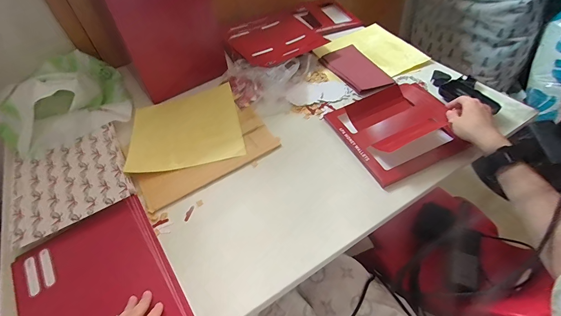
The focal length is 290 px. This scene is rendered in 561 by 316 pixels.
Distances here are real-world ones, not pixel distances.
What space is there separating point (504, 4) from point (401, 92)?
87.5 centimetres

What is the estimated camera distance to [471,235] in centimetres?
66.6

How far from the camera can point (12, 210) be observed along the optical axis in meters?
0.468

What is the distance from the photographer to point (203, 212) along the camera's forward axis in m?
0.487

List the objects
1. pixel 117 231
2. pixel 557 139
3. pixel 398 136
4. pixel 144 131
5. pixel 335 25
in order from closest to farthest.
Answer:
pixel 117 231 < pixel 398 136 < pixel 144 131 < pixel 335 25 < pixel 557 139

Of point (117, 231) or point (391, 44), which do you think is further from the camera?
point (391, 44)

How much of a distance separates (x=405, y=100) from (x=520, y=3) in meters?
0.871

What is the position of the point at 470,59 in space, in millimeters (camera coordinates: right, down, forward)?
(801, -417, 1220)

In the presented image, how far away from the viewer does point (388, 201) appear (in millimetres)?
473

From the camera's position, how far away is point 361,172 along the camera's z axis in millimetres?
508

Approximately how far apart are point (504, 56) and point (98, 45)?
1.448 meters

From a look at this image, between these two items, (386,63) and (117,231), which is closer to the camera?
(117,231)

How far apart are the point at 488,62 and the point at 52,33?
4.912 ft

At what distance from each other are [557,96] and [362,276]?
119.0cm

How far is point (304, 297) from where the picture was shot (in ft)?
1.668

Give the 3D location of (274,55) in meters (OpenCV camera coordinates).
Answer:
(-0.015, -0.248, 0.696)

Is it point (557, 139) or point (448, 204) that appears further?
point (557, 139)

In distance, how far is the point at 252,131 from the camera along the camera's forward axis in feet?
1.916

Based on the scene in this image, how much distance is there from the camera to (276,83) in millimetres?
596

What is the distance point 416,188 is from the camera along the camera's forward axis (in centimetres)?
47.0

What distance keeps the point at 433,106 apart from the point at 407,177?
0.623ft

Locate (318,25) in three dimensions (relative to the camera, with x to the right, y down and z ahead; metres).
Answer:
(0.111, -0.392, 0.848)

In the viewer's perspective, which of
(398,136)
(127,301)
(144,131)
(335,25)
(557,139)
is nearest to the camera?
(127,301)
